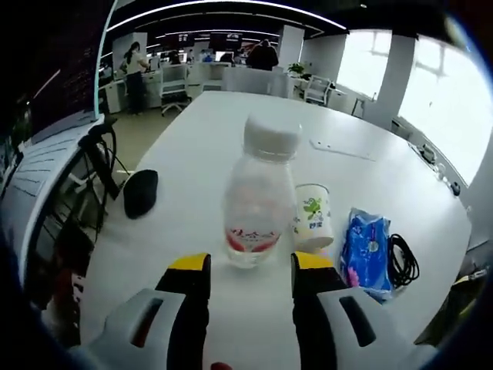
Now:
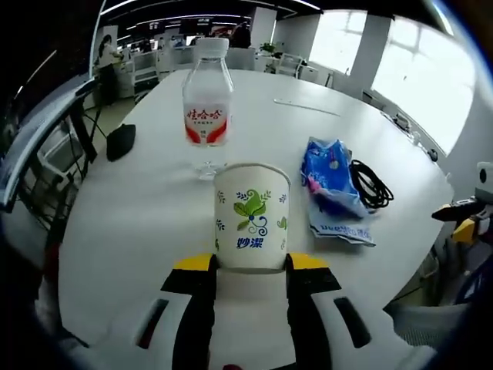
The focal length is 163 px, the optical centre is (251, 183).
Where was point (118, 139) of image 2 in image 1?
[137, 194]
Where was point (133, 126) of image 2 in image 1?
[155, 173]
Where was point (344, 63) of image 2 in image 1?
[371, 87]
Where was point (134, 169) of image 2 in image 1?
[158, 237]
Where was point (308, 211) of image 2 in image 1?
hidden
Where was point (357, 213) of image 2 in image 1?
[383, 299]
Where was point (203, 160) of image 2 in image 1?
[244, 258]
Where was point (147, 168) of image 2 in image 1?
[174, 240]
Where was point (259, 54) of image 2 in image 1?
[289, 75]
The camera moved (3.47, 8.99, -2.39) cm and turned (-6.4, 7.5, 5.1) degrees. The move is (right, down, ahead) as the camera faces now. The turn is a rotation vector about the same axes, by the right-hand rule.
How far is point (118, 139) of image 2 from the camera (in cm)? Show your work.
Match in image 1: (137, 194)
Lens distortion: too large to triangulate
Depth by eye ≈ 21.0 cm
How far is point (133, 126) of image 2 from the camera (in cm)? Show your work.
Match in image 1: (155, 173)
Lens distortion: too large to triangulate
Depth by eye ≈ 25.5 cm
